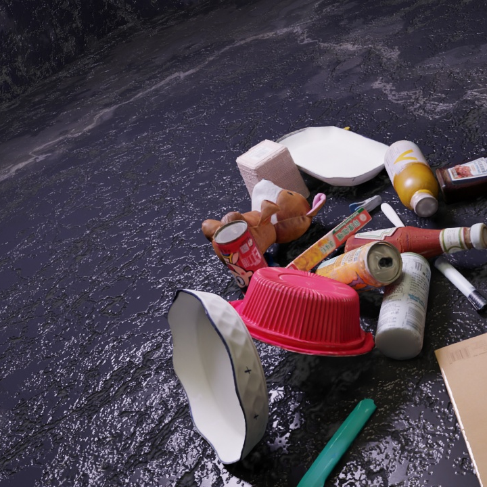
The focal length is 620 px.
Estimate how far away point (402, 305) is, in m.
0.769
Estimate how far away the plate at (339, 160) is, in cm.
119.1
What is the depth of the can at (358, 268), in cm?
83.6
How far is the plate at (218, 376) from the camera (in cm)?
72.3
